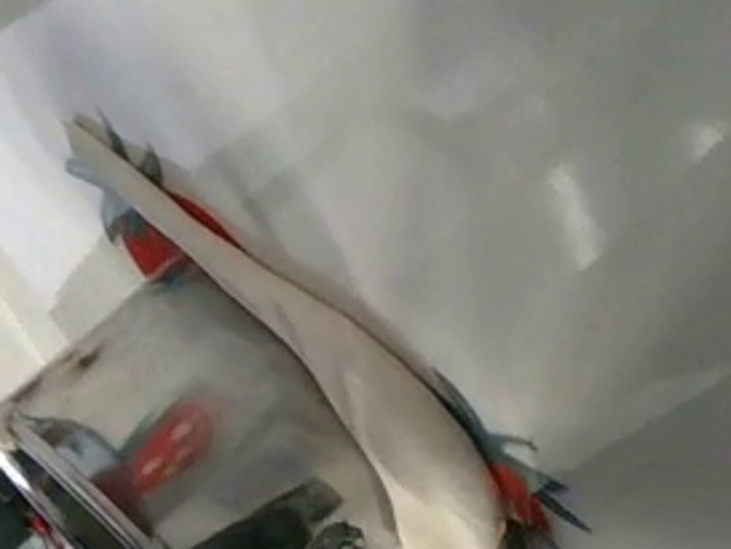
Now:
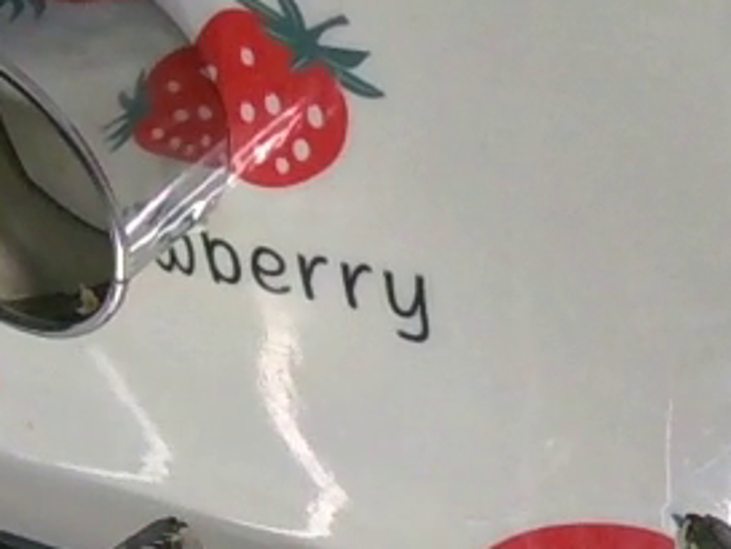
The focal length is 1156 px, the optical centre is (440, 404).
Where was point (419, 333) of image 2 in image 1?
out of view
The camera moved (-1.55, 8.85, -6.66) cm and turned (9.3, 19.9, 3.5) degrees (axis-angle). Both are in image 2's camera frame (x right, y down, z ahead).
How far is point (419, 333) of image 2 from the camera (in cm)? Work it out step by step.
Match in image 1: out of view, so can't triangulate
Estimated depth: about 22.3 cm
